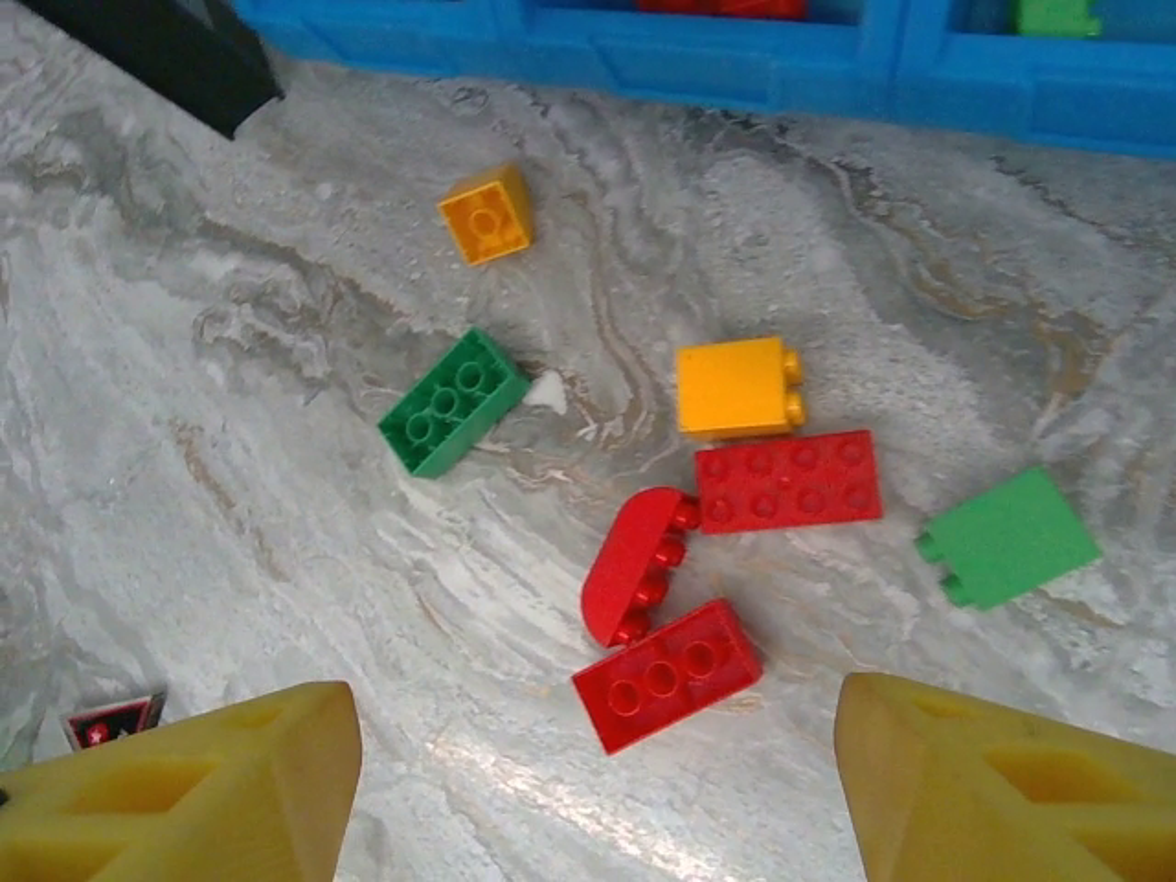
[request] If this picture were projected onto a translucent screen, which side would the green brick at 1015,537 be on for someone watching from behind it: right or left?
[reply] left
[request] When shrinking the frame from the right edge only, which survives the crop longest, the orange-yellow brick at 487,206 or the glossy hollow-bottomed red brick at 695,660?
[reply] the orange-yellow brick
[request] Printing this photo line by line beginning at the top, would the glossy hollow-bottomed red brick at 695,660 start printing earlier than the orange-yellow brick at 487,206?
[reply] no
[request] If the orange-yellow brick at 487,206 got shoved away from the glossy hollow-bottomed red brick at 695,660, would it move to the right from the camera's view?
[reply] no
